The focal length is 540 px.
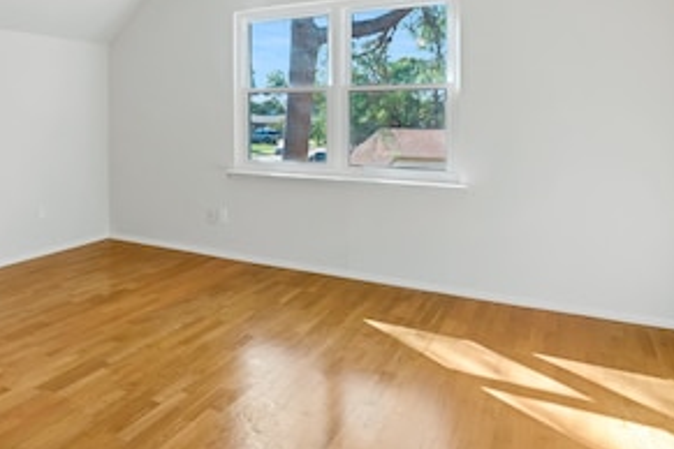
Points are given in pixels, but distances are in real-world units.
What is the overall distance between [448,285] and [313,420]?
5.98 ft

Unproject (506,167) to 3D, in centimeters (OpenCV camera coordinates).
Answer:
(103, -41, 365)

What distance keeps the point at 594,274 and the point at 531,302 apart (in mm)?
400

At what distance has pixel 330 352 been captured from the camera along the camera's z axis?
296cm

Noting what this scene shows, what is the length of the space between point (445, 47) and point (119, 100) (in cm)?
307

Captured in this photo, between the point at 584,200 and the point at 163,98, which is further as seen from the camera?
the point at 163,98

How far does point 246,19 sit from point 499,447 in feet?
11.4

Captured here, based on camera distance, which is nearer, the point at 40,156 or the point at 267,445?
the point at 267,445

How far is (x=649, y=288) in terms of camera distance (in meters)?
3.53

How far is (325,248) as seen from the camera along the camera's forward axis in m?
4.26

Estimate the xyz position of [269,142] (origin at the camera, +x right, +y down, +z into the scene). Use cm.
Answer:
(-61, -73, 445)

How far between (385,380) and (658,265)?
1.84 meters

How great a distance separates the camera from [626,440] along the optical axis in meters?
2.41

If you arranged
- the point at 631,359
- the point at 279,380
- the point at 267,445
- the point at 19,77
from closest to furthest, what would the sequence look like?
the point at 267,445, the point at 279,380, the point at 631,359, the point at 19,77

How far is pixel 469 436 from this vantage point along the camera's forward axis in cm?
235

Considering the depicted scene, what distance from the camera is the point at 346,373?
2.76 meters

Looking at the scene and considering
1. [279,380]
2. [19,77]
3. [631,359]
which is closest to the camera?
[279,380]

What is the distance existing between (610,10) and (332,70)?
5.94ft

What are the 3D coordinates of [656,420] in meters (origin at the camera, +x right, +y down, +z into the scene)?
(1.24, 0.74, 2.58)

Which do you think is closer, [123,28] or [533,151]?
[533,151]

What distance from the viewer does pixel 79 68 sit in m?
4.53

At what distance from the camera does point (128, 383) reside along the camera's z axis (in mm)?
2501

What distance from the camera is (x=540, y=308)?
3.75 meters
